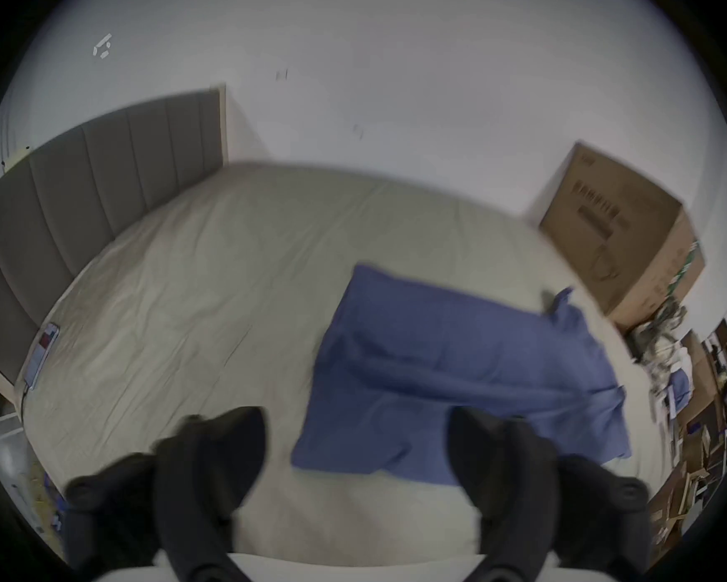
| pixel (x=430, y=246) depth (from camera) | 50.3 centimetres |
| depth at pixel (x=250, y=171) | 71.3 centimetres |
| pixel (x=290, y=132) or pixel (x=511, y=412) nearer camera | pixel (x=511, y=412) |
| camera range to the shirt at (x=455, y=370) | 29.3 centimetres |
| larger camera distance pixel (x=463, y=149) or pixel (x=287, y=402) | pixel (x=463, y=149) |
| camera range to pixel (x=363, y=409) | 24.1 centimetres |
